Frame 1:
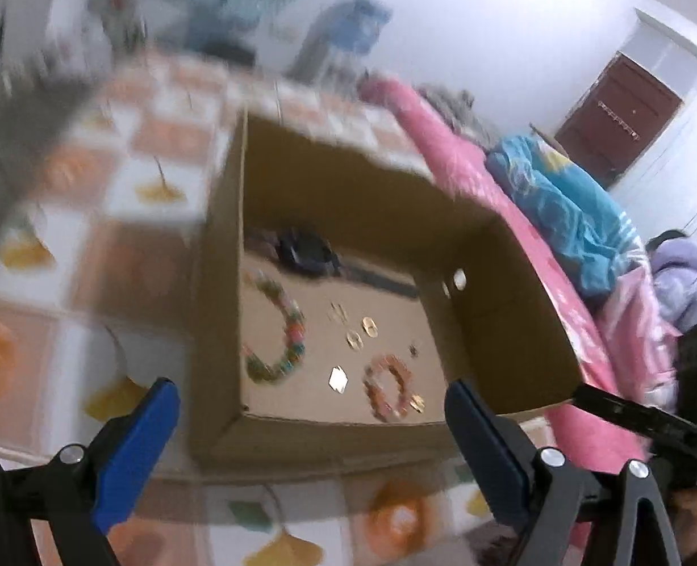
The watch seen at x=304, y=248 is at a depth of 313 mm.
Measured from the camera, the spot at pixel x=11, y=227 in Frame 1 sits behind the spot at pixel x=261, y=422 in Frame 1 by 70 mm.
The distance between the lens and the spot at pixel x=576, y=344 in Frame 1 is 485 mm.
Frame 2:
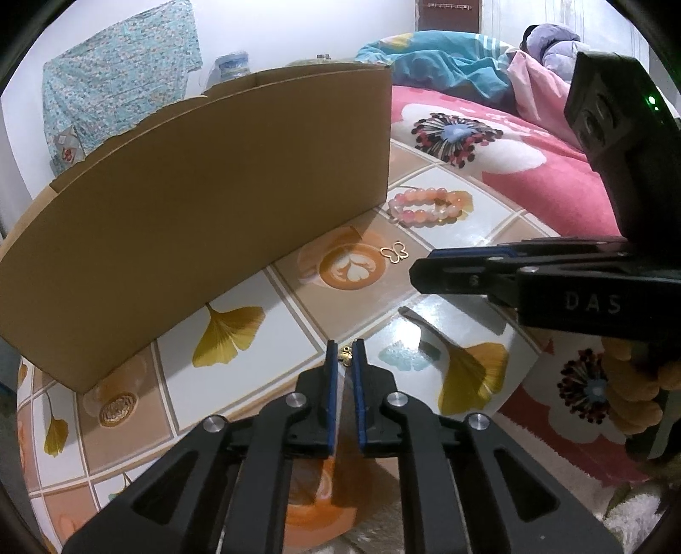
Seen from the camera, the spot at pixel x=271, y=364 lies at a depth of 128 mm.
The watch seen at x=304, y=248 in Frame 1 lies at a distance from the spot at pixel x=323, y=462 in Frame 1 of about 183 mm.
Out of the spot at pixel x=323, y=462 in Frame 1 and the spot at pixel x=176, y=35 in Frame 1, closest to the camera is the spot at pixel x=323, y=462 in Frame 1.
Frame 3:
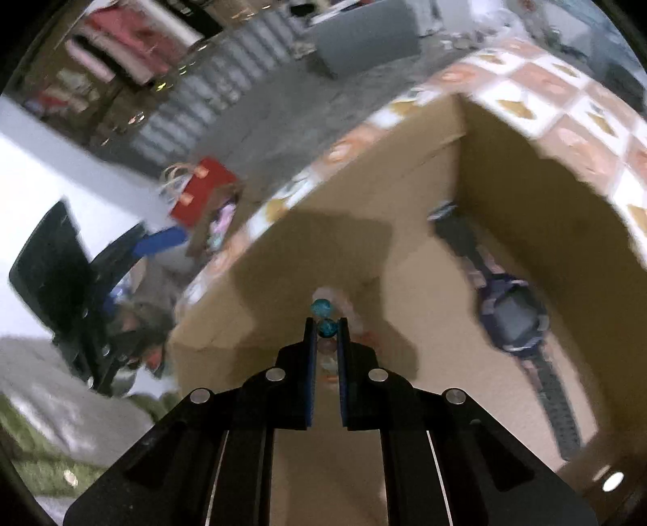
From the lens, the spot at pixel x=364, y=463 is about 131 mm away.
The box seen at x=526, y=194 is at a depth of 107 mm.
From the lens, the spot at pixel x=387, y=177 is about 134 mm away.
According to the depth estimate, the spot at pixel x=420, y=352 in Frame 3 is 144 mm from the camera.
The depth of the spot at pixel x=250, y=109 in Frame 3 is 1564 mm.
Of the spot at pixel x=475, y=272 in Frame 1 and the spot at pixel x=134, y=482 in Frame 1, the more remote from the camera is the spot at pixel x=475, y=272 in Frame 1.
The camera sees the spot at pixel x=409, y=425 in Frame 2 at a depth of 66 mm.
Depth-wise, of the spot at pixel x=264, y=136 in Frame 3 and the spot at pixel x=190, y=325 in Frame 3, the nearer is the spot at pixel x=190, y=325 in Frame 3.
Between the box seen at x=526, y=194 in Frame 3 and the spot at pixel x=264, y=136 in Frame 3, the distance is 1457 mm.
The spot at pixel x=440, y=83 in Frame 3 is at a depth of 217 mm.
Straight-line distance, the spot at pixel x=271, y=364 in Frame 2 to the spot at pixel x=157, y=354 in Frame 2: 80 mm.
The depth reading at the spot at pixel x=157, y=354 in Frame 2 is 132 mm.
